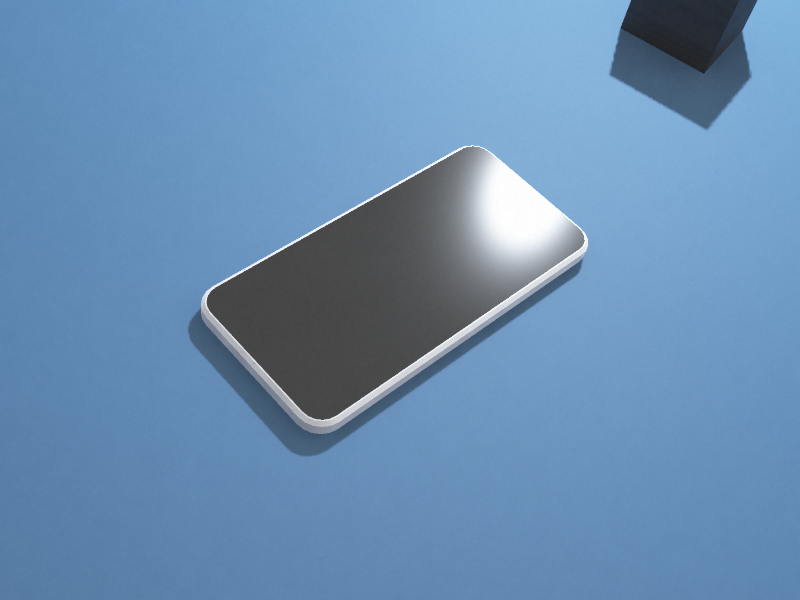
Which is farther out, the spot at pixel (231, 305) or the spot at pixel (623, 73)?
The spot at pixel (623, 73).
distance camera the phone at pixel (390, 286)
In centimeters, please.
Approx. 41.9 cm.
At what distance from the camera does the spot at pixel (690, 381) appear? In centimeters, please.
Approx. 42.3 cm.
Measure how far the phone at pixel (390, 286) and the spot at pixel (690, 381) are from each other. In centimeters, please.
Approx. 12.6 cm.
Looking at this photo, what's the depth of the spot at pixel (638, 302)? In centimeters, please.
Approx. 44.5 cm.
What is the depth value of the spot at pixel (556, 262)? In centimeters, please.
Approx. 44.0 cm.
More than 20 cm between the camera and the spot at pixel (300, 290)?
Yes.
